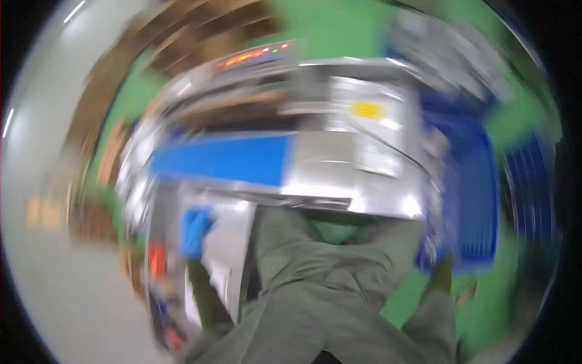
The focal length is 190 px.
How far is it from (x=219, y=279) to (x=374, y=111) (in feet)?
2.52

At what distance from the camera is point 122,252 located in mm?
1447

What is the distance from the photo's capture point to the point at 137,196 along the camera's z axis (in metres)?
0.74

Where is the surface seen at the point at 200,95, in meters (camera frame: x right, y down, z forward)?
(-0.242, -0.261, 0.459)

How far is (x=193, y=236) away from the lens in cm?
37.4

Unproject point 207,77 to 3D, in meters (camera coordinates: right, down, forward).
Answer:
(-0.216, -0.309, 0.433)

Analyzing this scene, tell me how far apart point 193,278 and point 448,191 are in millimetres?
1096

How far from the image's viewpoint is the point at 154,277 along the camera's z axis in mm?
637

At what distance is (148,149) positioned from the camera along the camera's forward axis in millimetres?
728

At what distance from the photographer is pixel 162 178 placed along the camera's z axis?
0.70m

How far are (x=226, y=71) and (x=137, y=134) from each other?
790 mm

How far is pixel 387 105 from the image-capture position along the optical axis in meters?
0.51

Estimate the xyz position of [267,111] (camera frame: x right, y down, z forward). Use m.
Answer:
(-0.041, -0.189, 0.445)

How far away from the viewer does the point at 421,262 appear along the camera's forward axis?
451 mm

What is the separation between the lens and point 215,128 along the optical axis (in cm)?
70.7
